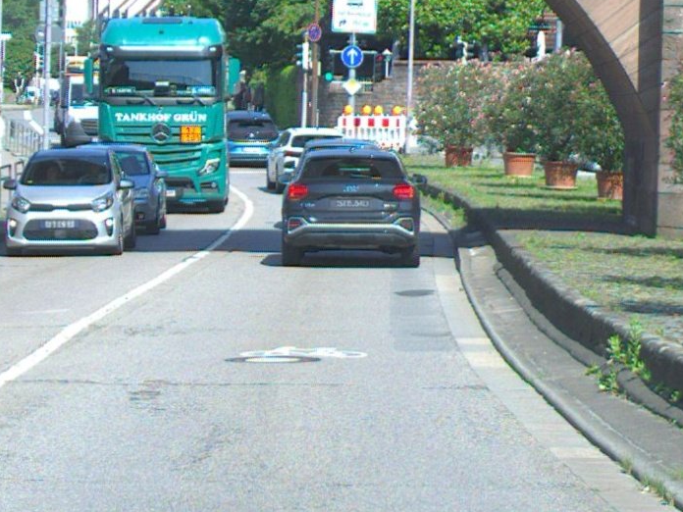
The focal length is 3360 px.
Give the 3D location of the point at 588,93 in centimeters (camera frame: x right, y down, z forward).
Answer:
(460, -302, 6283)

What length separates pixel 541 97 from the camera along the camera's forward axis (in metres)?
75.5

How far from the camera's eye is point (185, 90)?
6365 cm

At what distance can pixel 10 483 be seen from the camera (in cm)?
1624

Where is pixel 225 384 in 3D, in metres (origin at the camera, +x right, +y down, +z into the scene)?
(-0.78, 0.86, 22.73)

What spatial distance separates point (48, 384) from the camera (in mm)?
22451

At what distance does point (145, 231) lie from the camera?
46.4m

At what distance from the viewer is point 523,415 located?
2067cm

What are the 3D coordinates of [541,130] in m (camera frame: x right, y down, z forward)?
(4.49, -2.81, 75.83)

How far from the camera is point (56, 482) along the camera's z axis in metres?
16.3

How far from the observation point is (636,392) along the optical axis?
21430 mm

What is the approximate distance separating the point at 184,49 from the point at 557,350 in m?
38.8

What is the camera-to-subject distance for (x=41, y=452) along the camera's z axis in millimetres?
17883
